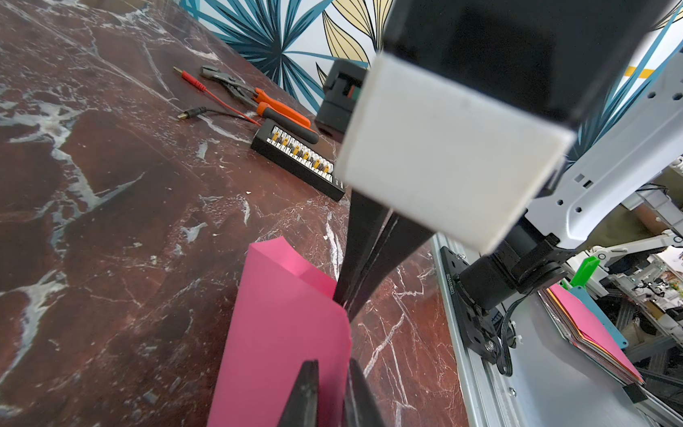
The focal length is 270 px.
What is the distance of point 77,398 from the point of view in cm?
12.1

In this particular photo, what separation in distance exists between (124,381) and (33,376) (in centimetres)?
3.5

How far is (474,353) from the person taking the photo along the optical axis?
357 mm

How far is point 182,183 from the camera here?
24.6 cm

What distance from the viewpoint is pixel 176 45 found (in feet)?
1.400

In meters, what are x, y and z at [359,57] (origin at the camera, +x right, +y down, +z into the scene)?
(0.038, -0.319, 0.599)

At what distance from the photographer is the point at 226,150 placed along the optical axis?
322 mm

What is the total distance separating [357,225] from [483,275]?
365 millimetres

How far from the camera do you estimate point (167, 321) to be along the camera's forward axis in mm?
165

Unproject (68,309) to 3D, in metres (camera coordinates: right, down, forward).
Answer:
(-0.147, 0.049, 0.139)

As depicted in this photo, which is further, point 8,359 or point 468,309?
point 468,309

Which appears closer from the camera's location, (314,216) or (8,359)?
(8,359)

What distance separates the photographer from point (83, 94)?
0.795ft

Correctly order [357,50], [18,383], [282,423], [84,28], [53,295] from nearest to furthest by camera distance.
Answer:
[282,423]
[18,383]
[53,295]
[84,28]
[357,50]

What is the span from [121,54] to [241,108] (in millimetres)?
151

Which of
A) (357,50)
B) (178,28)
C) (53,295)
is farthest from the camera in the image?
(357,50)

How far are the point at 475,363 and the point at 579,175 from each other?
24.3 cm

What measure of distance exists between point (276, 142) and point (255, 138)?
0.031 meters

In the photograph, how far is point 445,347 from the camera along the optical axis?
13.00 inches

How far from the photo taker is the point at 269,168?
35.4 cm

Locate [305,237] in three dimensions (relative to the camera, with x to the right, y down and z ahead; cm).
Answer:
(-4.1, 2.6, 30.5)

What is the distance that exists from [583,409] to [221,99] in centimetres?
69.9

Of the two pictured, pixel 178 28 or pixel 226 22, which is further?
pixel 226 22
